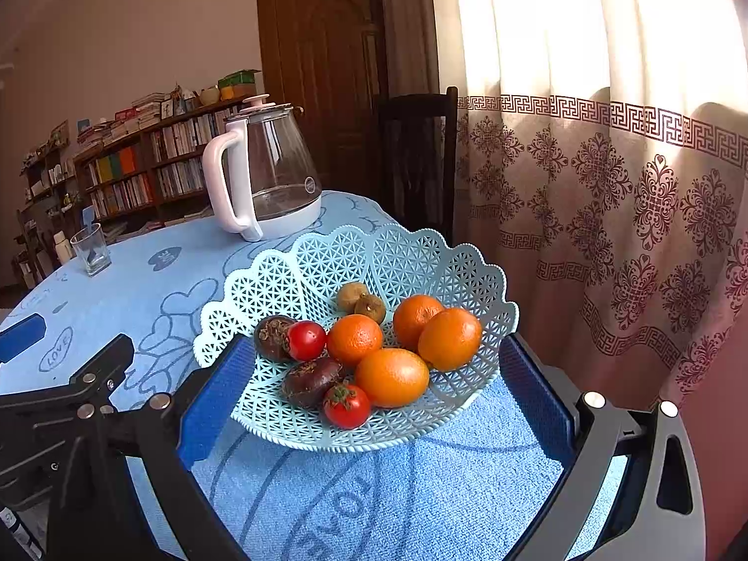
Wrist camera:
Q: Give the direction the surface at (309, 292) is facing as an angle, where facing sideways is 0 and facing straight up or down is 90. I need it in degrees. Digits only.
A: 47
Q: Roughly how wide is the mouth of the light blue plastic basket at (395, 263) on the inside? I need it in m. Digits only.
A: 0.204
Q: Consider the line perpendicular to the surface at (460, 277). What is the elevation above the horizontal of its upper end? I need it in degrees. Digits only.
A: 36
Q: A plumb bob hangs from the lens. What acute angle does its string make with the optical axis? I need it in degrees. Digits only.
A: 56
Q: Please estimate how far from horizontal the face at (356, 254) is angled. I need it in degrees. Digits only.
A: 54
